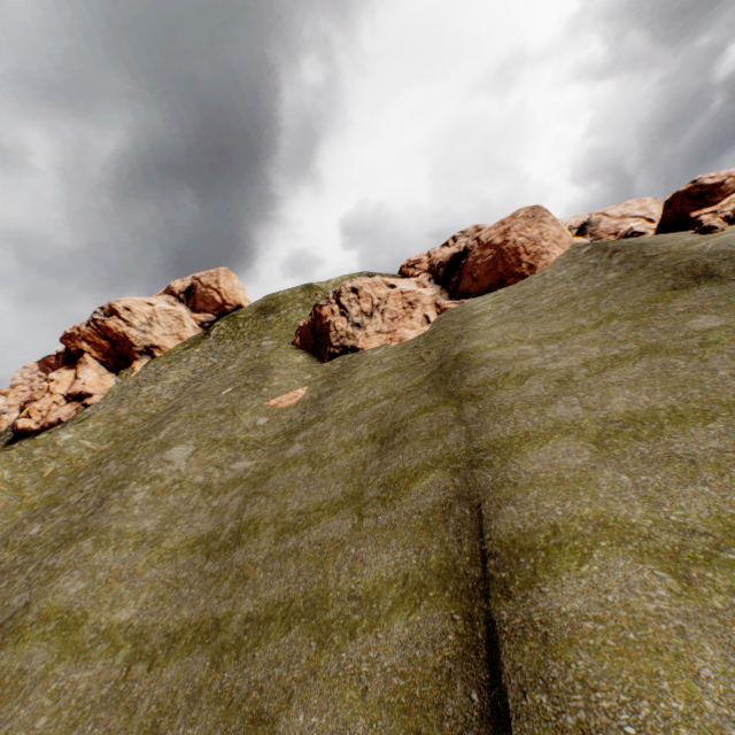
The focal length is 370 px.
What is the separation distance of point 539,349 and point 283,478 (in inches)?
424

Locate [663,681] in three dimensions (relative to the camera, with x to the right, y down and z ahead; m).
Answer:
(3.06, 3.25, 3.80)

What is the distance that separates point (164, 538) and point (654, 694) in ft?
51.2

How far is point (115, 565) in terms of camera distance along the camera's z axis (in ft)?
44.1

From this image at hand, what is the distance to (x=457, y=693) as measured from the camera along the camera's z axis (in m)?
5.02

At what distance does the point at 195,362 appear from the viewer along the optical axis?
143 ft

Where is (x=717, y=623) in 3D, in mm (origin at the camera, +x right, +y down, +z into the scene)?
(4044, 2955, 4250)

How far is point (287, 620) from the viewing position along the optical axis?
26.2 ft

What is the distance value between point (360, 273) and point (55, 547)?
46906mm

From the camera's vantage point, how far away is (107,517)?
647 inches

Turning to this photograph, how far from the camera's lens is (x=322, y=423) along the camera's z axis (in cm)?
1748

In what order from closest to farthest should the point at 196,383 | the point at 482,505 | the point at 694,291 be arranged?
the point at 482,505 → the point at 694,291 → the point at 196,383

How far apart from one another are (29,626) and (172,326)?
49.1 m

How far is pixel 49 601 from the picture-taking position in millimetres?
12625

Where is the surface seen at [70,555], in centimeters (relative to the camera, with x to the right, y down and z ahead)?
(-1192, 754, 1475)

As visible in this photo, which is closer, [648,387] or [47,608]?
[648,387]

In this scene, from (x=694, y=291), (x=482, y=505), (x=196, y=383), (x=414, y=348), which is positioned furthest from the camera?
(x=196, y=383)

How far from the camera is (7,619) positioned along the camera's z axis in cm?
1268

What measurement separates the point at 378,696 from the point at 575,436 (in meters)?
6.26

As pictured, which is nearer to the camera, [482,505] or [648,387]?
[482,505]

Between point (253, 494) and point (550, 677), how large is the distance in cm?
1217

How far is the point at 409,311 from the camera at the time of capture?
27625mm

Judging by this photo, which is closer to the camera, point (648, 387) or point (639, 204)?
point (648, 387)
